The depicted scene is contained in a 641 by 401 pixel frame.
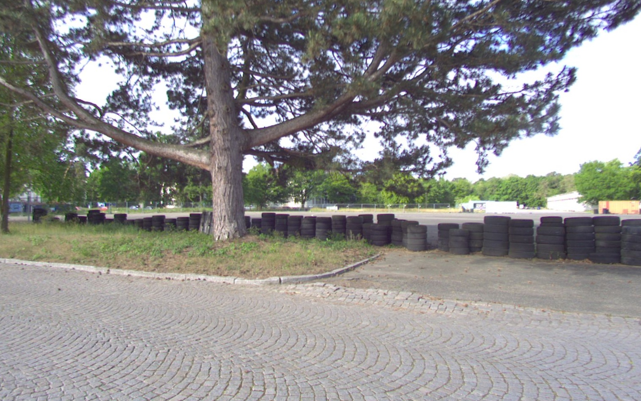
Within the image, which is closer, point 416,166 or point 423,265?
point 423,265

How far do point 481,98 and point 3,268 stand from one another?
12.4 m

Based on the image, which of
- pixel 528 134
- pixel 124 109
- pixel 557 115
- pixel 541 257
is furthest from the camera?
pixel 124 109

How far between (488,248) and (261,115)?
1181 centimetres

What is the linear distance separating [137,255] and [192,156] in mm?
3719

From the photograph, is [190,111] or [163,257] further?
[190,111]

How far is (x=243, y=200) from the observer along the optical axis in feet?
39.5

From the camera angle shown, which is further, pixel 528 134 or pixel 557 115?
pixel 528 134

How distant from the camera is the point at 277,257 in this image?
30.4 feet

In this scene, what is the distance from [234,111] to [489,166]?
683cm

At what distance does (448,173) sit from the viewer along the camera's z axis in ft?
53.1

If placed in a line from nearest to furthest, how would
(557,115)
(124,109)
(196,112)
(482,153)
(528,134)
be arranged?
(557,115) → (528,134) → (482,153) → (196,112) → (124,109)

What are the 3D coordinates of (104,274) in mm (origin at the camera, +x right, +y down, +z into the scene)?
(-4933, 1635, 9310)

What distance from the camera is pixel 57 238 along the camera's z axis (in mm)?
13931

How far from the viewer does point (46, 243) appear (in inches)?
515

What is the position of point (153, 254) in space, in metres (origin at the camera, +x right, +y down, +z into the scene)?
(-4.28, 1.35, 10.53)

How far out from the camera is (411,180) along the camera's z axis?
16217 millimetres

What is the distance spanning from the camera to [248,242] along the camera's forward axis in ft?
36.3

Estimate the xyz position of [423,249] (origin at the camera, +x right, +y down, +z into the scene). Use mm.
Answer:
(3276, 1511, 13717)

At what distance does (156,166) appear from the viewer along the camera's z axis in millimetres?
17150

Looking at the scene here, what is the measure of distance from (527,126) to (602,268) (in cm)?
394

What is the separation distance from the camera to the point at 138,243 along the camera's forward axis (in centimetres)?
1342

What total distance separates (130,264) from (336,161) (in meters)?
6.13
